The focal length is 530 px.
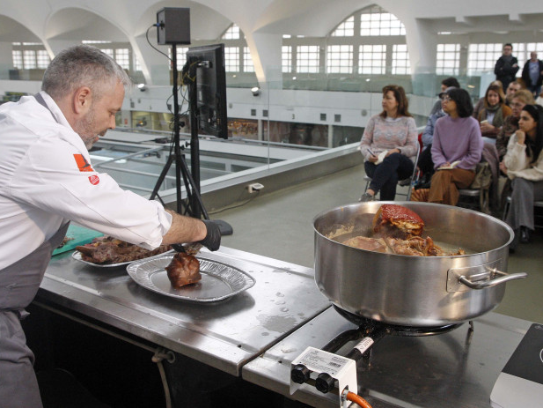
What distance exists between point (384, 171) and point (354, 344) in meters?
4.07

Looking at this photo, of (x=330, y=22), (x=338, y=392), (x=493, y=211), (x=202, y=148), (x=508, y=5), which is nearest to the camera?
(x=338, y=392)

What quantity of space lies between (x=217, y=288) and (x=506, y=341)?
946 millimetres

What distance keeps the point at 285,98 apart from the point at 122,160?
275cm

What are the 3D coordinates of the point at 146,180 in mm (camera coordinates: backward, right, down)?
(-5656, -1322, -252)

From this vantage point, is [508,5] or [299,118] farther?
[508,5]

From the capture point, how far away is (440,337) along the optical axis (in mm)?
1560

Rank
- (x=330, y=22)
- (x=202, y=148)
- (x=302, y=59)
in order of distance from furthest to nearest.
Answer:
(x=302, y=59) → (x=330, y=22) → (x=202, y=148)

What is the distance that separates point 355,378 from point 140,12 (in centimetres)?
1900

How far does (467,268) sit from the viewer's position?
126 centimetres

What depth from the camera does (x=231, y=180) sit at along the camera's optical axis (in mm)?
6239

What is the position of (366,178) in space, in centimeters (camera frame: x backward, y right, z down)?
(-558, 100, -27)

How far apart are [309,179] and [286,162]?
21.8 inches

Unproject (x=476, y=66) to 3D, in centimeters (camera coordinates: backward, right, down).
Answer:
(-2289, 888, -594)

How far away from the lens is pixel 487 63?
2249 cm

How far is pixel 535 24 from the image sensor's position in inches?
535

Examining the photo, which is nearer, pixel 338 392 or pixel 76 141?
pixel 338 392

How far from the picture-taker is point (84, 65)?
156 centimetres

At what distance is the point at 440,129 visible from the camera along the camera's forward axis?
524 centimetres

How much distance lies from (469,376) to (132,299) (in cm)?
108

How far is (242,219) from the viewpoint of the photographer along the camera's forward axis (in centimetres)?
558

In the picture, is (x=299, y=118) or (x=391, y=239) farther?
(x=299, y=118)

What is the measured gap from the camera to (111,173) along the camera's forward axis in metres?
5.46
